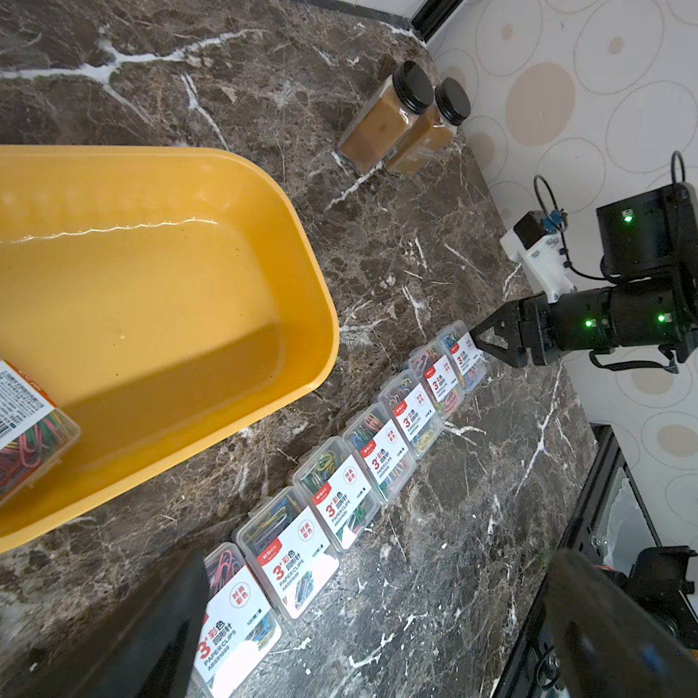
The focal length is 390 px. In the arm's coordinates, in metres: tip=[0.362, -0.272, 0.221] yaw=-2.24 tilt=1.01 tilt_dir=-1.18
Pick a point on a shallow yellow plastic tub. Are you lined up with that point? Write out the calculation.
Shallow yellow plastic tub: at (125, 265)
Spot straight below the gripper: (171, 532)
Offset right in the picture ≈ -0.057 m
Offset up in the picture ≈ 0.156 m
Picture right, in the arm's axes = (cos(yaw), sin(yaw)) = (cos(-2.24), sin(-2.24)) = (-0.620, -0.784)
Picture up, in the arm's axes = (-sin(yaw), cos(yaw)) = (0.784, -0.620)
Move = offset right * picture right + offset up * picture up = -0.057 * (-0.620, -0.784) + 0.156 * (0.784, -0.620) = (0.158, -0.052) m
Goal = tip + move = (0.362, -0.272) + (0.158, -0.052) = (0.520, -0.324) m
Length of the move = sqrt(0.158^2 + (-0.052)^2) = 0.166 m
Lined up (within 0.02 m)? 0.166 >= 0.02, so no
